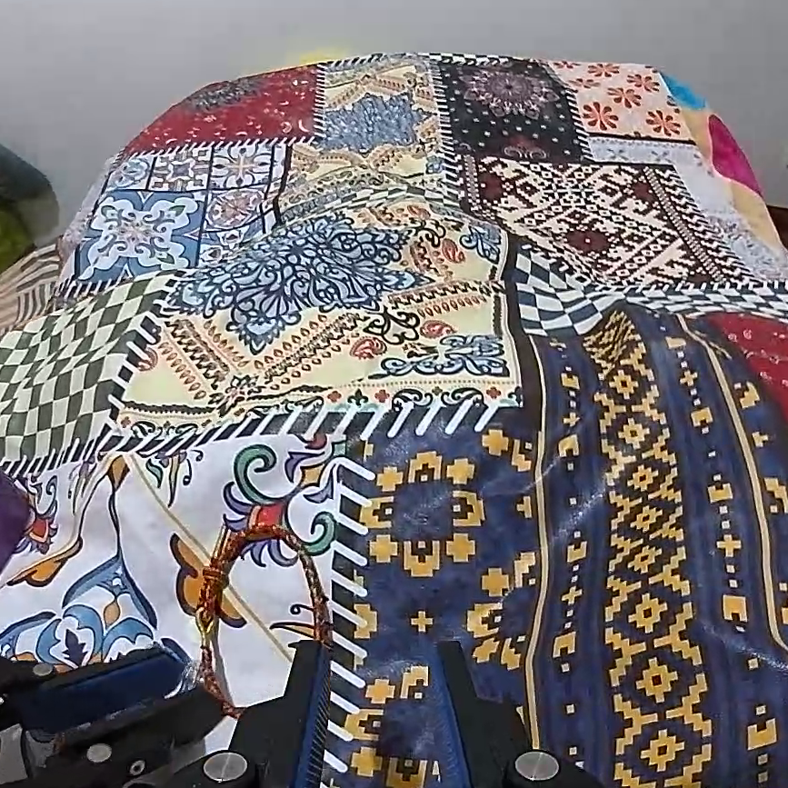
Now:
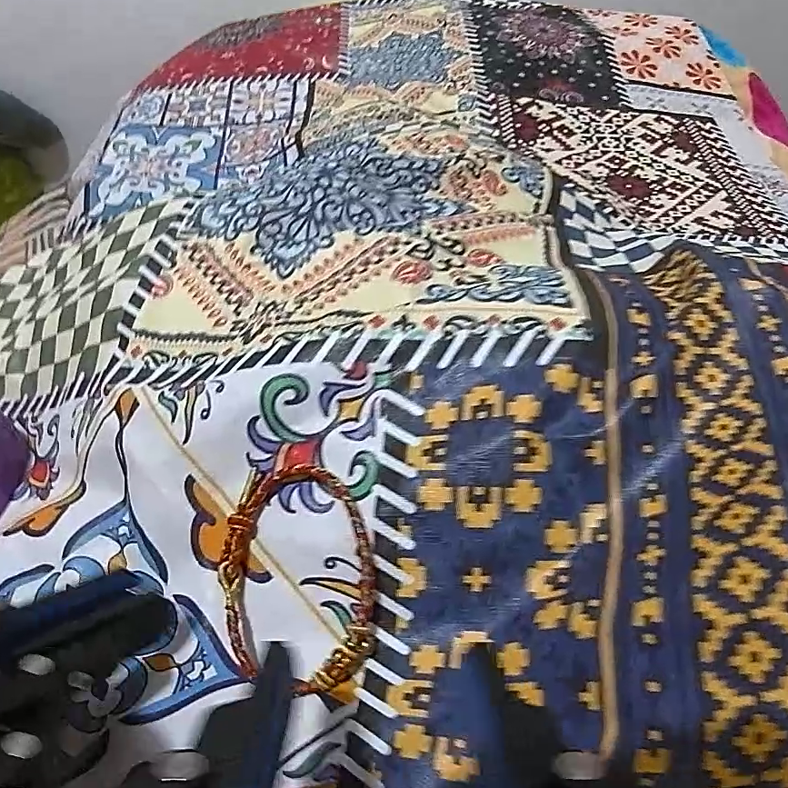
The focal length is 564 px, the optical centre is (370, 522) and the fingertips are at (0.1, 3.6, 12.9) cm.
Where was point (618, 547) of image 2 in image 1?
[544, 589]
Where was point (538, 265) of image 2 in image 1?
[484, 334]
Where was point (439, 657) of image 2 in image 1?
[390, 689]
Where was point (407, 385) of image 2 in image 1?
[361, 453]
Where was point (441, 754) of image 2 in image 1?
[392, 772]
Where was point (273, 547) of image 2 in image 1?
[246, 596]
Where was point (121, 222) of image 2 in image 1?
[110, 295]
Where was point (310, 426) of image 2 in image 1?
[277, 491]
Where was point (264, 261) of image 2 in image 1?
[239, 337]
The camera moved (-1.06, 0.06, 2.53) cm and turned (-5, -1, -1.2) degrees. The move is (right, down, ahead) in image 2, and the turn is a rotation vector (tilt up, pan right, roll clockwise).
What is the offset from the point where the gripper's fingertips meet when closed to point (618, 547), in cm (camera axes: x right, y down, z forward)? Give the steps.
Same point in image 1: (544, 589)
Lens distortion: too large to triangulate
Depth: about 14.0 cm
Right of the camera: about 6.6 cm
Down from the camera: about 0.7 cm
Offset = (right, down, depth) - fingertips = (6.6, 0.7, 14.0) - (0.1, 3.6, 12.9) = (6.5, -2.9, 1.1) cm
Between the fingers? no
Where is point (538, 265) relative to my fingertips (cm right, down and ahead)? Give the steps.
Same point in image 1: (484, 334)
Lens distortion: too large to triangulate
Depth: about 20.1 cm
Right of the camera: about 6.7 cm
Down from the camera: about -10.2 cm
Offset = (right, down, depth) - fingertips = (6.7, -10.2, 20.1) - (0.1, 3.6, 12.9) = (6.6, -13.8, 7.2) cm
Between the fingers? no
